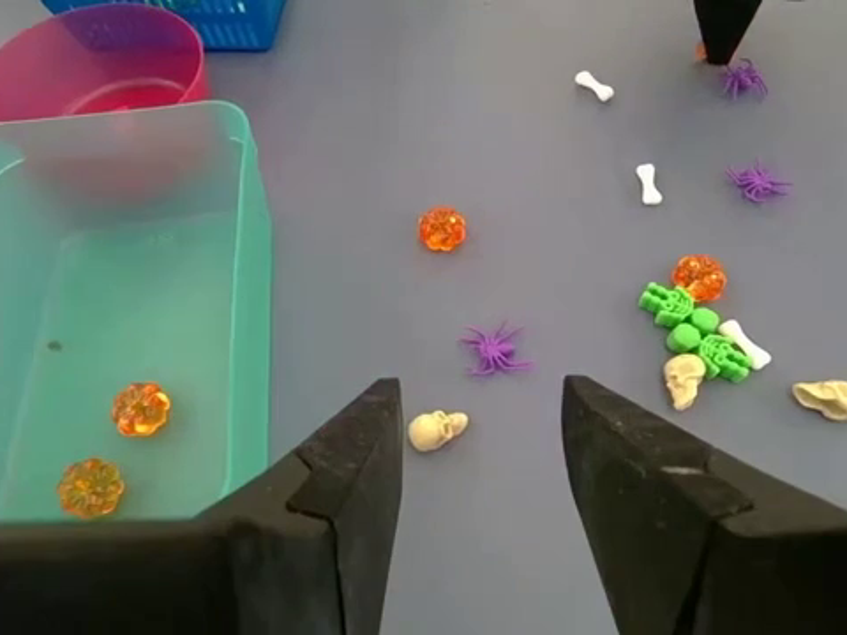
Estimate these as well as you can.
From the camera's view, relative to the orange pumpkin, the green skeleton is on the right.
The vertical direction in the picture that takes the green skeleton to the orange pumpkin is up.
